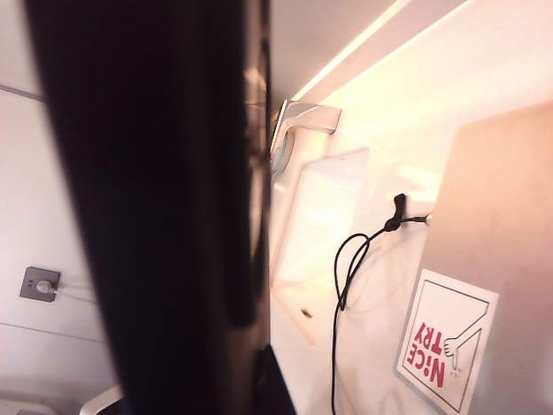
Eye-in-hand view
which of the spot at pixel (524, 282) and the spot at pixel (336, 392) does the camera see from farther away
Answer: The spot at pixel (336, 392) is deeper.
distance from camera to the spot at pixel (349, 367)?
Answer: About 0.474 metres from the camera.
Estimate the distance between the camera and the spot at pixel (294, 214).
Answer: About 0.923 metres from the camera.
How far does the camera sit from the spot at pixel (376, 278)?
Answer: Looks like 0.469 metres.
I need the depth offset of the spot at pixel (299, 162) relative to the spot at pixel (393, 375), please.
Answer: 0.619 metres.
